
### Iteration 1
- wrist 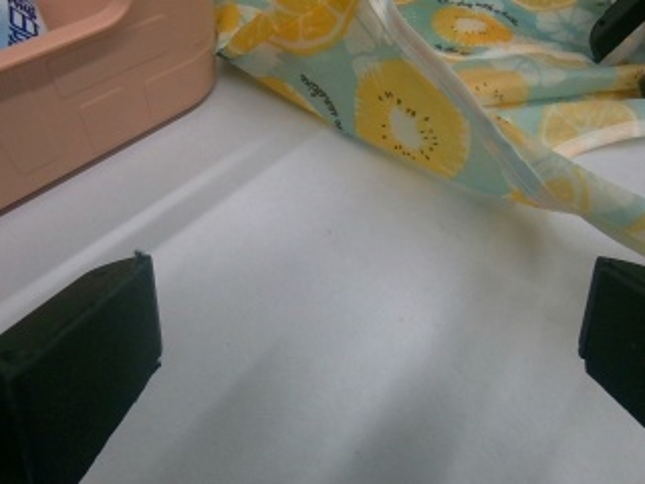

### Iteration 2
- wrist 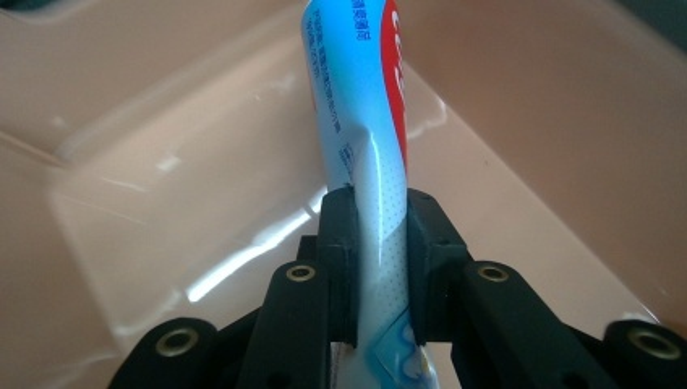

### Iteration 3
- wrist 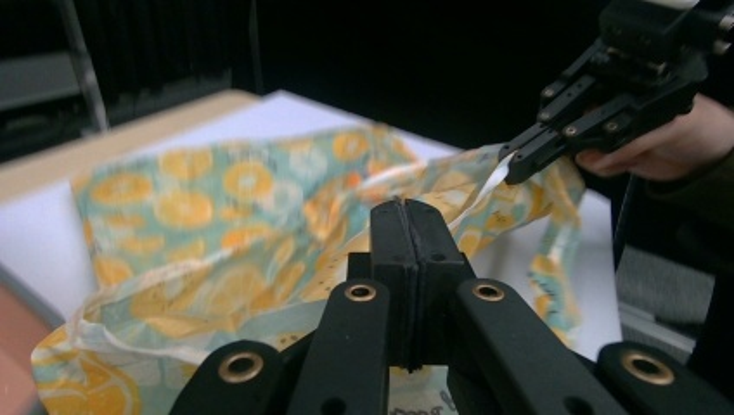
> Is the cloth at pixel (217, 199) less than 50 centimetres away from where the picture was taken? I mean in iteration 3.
yes
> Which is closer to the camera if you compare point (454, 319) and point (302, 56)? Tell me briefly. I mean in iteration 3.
It looks like point (454, 319) is nearer.
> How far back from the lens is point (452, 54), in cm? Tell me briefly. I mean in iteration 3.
I'd estimate 93.5 centimetres.
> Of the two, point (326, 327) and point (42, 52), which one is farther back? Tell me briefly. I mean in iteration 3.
Point (42, 52), I'd say.
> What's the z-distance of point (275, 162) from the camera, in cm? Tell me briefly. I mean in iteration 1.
It's roughly 17.3 centimetres from the lens.
